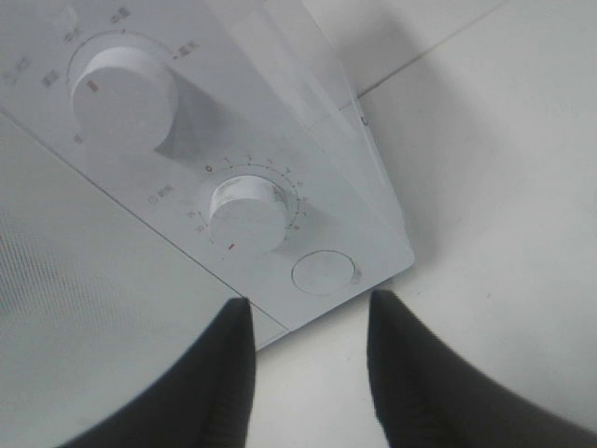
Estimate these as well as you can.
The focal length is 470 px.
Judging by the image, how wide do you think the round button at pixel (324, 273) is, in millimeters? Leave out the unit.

36

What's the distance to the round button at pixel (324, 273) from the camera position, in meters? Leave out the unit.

0.260

